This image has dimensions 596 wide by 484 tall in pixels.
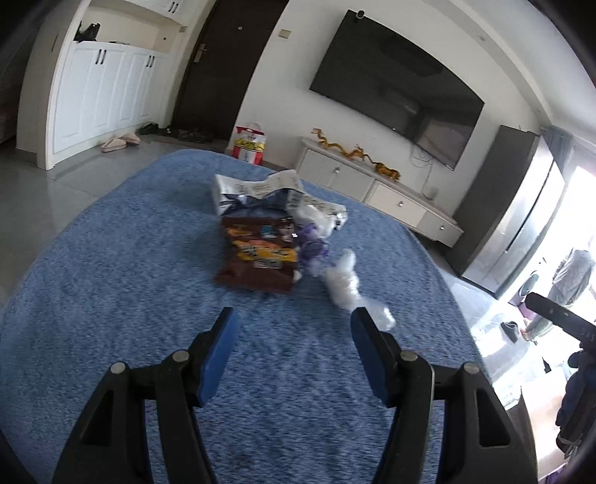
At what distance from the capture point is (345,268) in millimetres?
248

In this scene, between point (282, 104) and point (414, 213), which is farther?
point (414, 213)

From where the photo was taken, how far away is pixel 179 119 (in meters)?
2.188

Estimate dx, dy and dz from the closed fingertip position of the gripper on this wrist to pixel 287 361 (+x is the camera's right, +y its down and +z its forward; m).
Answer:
(-0.005, 0.054, 0.038)

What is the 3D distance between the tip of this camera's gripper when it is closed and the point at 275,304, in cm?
8.5

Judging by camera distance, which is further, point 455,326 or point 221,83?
point 221,83

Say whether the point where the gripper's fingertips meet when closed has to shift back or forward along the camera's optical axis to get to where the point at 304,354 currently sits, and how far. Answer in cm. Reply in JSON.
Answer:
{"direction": "forward", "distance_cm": 4.9}

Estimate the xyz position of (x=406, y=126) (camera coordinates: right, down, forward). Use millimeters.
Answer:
(983, -1093, 1615)

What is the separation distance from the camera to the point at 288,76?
1.481 m

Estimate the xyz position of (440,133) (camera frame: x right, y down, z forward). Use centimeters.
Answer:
(134.9, -108.9, 160.4)

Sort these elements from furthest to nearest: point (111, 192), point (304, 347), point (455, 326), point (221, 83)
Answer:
point (221, 83)
point (455, 326)
point (111, 192)
point (304, 347)

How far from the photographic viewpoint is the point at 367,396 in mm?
161

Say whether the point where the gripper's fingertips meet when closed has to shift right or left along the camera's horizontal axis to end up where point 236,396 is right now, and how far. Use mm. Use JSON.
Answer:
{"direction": "left", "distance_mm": 40}

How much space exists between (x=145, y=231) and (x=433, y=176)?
94.73 inches

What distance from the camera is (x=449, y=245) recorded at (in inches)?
79.05

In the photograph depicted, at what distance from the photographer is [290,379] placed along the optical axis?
15.6 centimetres

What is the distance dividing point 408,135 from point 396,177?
0.419 m

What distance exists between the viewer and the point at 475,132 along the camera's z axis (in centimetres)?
156.2

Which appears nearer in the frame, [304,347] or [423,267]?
[304,347]

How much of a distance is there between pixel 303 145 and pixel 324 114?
383 mm

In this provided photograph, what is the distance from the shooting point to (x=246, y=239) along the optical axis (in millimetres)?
236

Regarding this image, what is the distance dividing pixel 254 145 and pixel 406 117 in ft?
4.359

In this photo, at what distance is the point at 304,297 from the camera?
234 millimetres

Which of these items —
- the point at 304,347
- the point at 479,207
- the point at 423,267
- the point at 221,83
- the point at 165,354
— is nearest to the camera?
the point at 165,354

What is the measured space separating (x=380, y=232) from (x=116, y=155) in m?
1.955

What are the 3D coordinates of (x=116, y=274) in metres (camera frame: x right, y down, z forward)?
(-0.160, 0.021, 0.159)

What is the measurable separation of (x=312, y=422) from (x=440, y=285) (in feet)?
1.197
